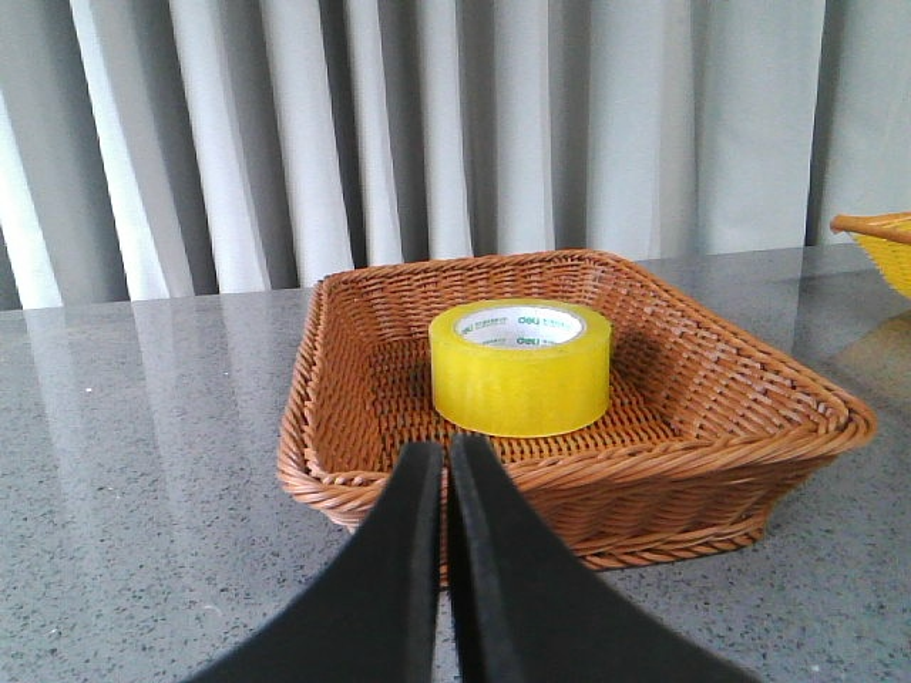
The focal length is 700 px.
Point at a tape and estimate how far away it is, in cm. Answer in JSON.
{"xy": [520, 366], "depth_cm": 37.8}
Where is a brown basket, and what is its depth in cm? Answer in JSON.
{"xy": [719, 423], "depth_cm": 36.4}
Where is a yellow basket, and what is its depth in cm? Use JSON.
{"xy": [884, 235], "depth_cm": 57.6}
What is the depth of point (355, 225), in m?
0.767
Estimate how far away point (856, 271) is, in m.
0.709
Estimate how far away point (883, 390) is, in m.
0.453
